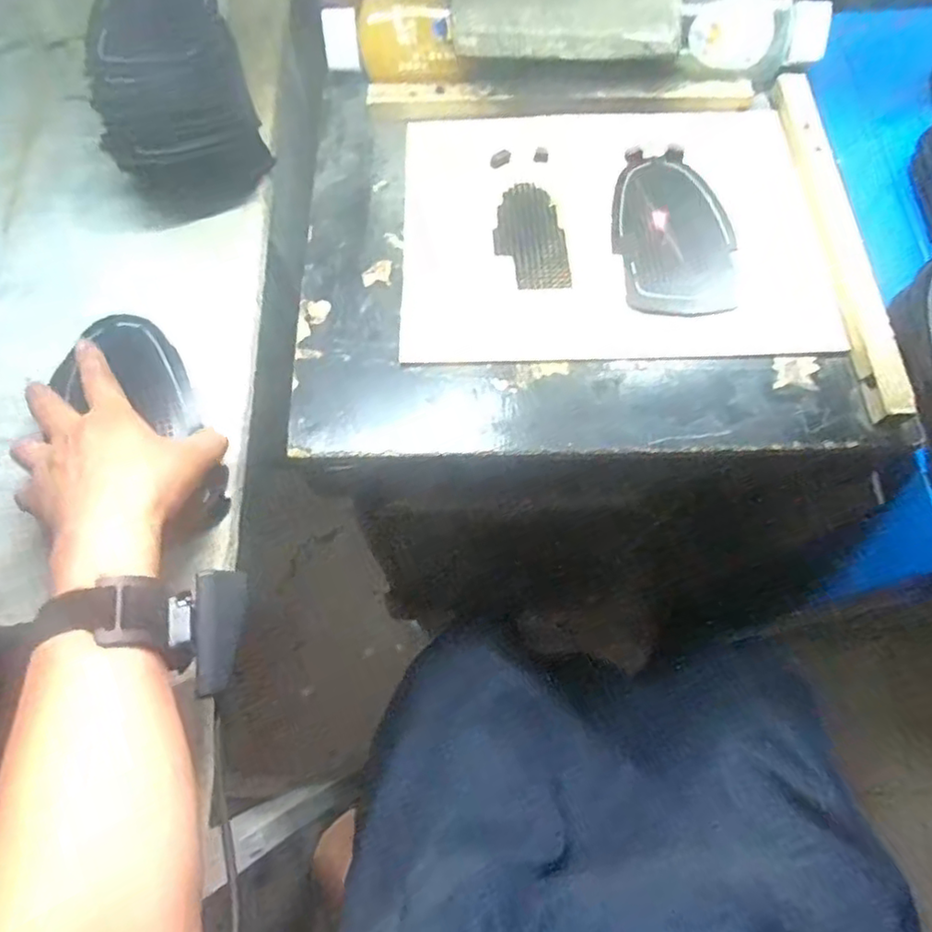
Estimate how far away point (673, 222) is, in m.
0.500
